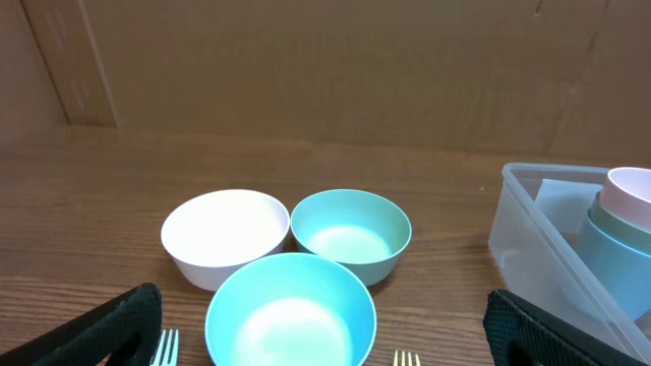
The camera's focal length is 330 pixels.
In the camera image, which one lacks the other on its left side: the pale pink cup at pixel 627,186 or the green cup at pixel 351,227?
the green cup
Fill the blank with left or right so the sentence is correct for the camera view: 'The gripper is not to the ___ of the blue cup at pixel 617,263.'
right
After turning the image a quarter turn clockwise, would the green cup at pixel 351,227 sit below or above the pale pink cup at pixel 627,186?
above
If this picture were projected onto a translucent screen, which side would the blue cup at pixel 617,263 be on for someone watching from behind it: right or left?
left
Dragging both straight at the camera, does the green cup at pixel 351,227 reach it before the blue cup at pixel 617,263?
no
